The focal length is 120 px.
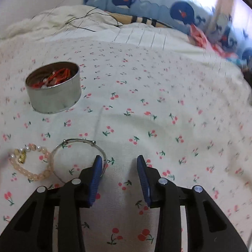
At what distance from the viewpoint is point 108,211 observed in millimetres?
87

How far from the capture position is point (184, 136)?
0.515 ft

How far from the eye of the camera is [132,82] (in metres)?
0.22

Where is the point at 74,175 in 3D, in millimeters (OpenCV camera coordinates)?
(-54, 53, 111)

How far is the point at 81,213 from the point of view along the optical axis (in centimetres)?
8.3

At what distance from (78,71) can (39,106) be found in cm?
8.1

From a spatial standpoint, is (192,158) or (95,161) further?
(192,158)

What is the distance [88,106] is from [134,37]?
0.48 meters

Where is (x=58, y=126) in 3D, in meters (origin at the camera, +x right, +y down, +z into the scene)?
(-0.089, 0.001, 0.142)

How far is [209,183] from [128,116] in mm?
151

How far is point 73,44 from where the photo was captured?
1.083ft

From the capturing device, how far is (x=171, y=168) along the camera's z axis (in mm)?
134

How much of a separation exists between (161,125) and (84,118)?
0.10m

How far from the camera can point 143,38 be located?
1.458 ft

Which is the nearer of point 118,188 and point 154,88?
point 118,188

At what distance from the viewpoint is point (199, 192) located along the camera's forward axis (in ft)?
0.20

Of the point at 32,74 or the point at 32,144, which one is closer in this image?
the point at 32,144
